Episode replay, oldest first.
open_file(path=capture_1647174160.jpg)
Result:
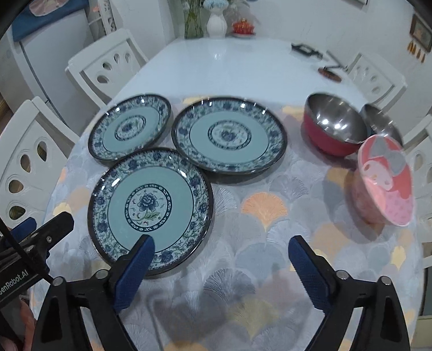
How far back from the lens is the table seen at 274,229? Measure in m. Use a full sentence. The distance from the camera to the table seen at 274,229 is 0.196m.
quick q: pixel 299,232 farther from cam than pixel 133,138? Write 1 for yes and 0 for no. 0
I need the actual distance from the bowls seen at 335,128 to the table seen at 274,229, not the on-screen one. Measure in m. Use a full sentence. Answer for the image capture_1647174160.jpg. Measured in 3D, the distance from the bowls seen at 335,128 to the table seen at 274,229 is 0.212m.
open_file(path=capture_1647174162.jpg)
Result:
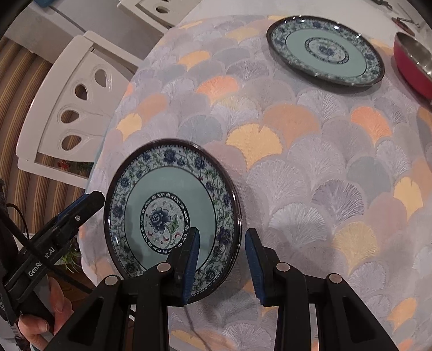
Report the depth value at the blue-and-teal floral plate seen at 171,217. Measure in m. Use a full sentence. The distance from the camera to the blue-and-teal floral plate seen at 171,217 comes out to 0.171m.
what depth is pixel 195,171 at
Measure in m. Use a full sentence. As far as I can tell, pixel 195,171 is 0.168m from the camera.
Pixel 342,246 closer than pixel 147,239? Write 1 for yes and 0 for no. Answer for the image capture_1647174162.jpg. 1
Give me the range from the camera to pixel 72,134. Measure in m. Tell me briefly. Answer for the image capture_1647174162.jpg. Looking through the camera, pixel 72,134 is about 0.299m away.
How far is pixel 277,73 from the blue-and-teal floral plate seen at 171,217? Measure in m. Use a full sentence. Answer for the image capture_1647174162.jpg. A straight line from pixel 277,73 to the blue-and-teal floral plate seen at 171,217 would be 0.212m long.
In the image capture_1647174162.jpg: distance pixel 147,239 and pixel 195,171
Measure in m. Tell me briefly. Between pixel 147,239 and pixel 195,171, the distance is 0.093m.
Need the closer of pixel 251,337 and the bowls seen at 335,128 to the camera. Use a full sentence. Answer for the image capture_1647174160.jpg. Looking at pixel 251,337 and the bowls seen at 335,128, the camera sits closer to pixel 251,337.
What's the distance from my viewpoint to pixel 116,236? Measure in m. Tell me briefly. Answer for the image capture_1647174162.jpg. Pixel 116,236 appears at a camera distance of 0.183m.
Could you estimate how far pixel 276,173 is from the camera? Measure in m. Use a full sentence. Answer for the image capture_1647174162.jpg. Seen from the camera, pixel 276,173 lies at a depth of 0.162m.
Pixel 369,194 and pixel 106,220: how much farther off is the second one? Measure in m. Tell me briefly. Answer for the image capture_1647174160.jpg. The front-to-back separation from pixel 369,194 back to pixel 106,220 is 0.051m.
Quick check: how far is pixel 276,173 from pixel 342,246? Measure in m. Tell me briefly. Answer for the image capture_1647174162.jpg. The distance from pixel 276,173 to pixel 342,246 is 0.097m.
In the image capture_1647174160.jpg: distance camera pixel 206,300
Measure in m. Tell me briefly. The distance between the lens and pixel 206,300 is 0.156m.
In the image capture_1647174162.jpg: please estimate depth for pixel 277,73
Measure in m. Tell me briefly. Pixel 277,73 is at a depth of 0.186m.
